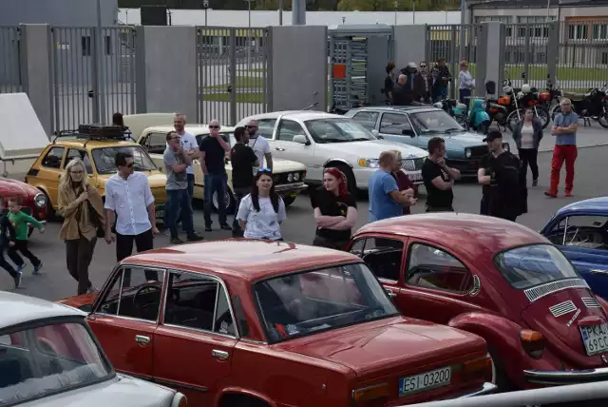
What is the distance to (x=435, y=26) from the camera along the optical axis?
104 feet

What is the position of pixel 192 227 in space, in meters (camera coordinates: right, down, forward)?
(-1.61, 0.35, 15.68)

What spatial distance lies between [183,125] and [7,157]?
167 inches

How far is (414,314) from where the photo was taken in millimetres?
8680

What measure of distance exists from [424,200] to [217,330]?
493 inches

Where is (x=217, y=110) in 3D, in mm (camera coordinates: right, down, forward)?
(-2159, -2301, 26953)

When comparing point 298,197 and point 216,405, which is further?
point 298,197

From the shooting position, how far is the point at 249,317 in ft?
22.8

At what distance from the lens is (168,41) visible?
26172mm

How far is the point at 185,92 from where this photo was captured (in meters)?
26.6

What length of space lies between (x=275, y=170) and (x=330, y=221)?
6.80 m

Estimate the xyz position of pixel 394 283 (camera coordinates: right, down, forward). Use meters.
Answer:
(0.74, 0.66, 8.88)

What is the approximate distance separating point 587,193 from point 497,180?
7.76 m

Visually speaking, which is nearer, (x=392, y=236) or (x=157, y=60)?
(x=392, y=236)

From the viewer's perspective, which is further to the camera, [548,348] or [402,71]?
[402,71]

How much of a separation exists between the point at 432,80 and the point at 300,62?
4133 millimetres

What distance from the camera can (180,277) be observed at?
753 cm

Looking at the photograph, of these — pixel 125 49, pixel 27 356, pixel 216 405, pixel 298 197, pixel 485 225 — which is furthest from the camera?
pixel 125 49

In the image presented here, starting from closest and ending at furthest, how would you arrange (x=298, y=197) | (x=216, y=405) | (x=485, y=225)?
(x=216, y=405)
(x=485, y=225)
(x=298, y=197)

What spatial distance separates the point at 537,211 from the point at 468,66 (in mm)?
14003

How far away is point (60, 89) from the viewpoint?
24.2 meters

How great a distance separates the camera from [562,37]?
1426 inches

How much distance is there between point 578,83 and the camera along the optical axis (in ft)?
118
